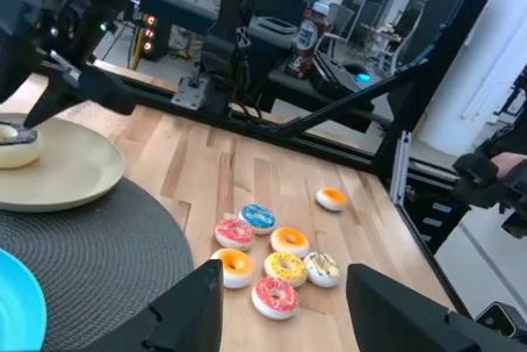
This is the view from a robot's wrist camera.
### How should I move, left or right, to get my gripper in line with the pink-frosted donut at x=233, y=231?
left

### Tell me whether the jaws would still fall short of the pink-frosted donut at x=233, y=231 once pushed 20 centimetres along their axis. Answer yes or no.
Yes.

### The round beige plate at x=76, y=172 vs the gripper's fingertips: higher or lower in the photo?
Higher.

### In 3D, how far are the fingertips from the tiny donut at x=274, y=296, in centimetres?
26.6

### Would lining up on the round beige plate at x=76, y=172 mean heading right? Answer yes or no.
No.

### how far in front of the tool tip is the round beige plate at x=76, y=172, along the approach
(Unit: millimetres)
338

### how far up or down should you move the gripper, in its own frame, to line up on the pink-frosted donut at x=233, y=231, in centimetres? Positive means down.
11.3

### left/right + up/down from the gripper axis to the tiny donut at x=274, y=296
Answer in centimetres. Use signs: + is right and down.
[0.6, 14.7]

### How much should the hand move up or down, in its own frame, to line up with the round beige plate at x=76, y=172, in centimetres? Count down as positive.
5.2

